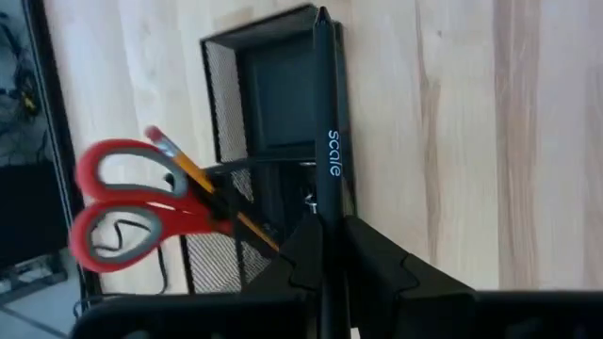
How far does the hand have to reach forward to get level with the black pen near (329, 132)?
approximately 0.6 cm
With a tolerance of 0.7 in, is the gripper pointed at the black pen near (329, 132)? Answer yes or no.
no
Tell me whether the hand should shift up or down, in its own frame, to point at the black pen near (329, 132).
up
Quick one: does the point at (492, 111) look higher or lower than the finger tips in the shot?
higher
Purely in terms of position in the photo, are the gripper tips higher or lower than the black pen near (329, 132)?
lower
